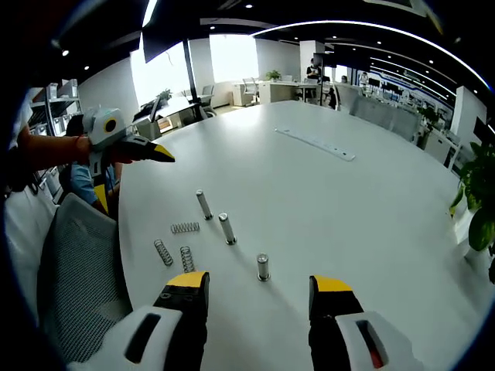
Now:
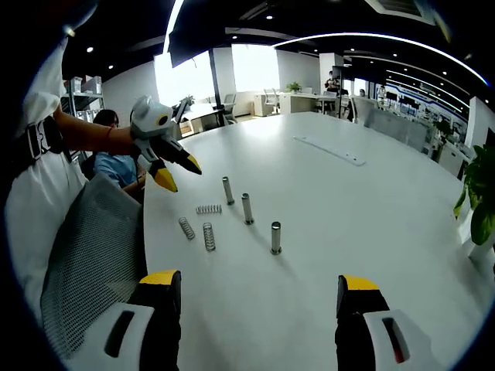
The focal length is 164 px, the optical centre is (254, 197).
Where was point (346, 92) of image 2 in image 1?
[327, 79]
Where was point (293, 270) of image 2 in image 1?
[285, 297]
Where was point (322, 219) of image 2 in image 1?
[314, 231]
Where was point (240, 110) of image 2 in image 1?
[219, 101]
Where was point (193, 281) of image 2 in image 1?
hidden
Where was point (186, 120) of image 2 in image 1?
[160, 117]
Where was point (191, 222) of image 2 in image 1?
[167, 245]
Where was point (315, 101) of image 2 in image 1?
[296, 89]
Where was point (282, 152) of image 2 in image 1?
[264, 149]
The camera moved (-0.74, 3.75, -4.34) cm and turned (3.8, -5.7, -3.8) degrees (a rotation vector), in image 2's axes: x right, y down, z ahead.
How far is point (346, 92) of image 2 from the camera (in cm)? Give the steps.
Same point in image 1: (327, 79)
Lens distortion: too large to triangulate
Estimated depth: about 291.8 cm
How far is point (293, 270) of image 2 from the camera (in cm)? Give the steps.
Same point in image 1: (285, 297)
Lens distortion: too large to triangulate
Estimated depth: about 20.3 cm
